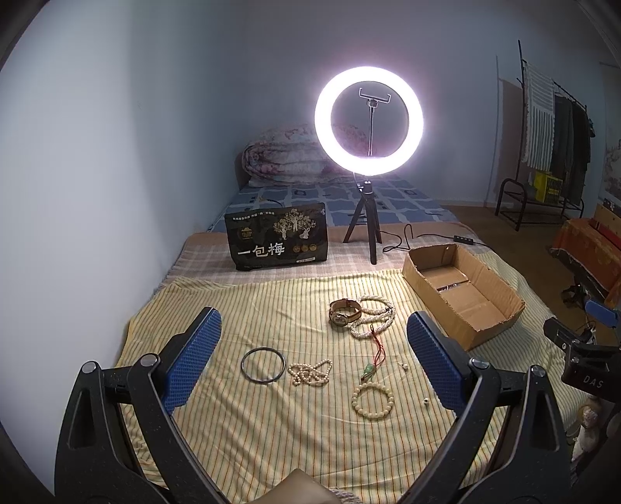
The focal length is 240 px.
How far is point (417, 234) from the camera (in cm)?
71.7
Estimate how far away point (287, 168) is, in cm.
125.7
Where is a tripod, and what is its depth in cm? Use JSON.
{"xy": [367, 198], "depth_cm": 57.4}
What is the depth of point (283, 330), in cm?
40.5
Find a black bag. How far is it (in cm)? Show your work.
Pixel: (292, 235)
Endpoints: (228, 242), (326, 231)
Apparent size = √((326 - 228)² + (242 - 231)²) = 99 px
Physical size ≈ 23.5 cm
Depth = focal length × physical size / apparent size = 240 × 23.5 / 99 = 57.0 cm
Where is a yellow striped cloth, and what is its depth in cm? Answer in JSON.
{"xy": [248, 433], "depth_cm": 23.7}
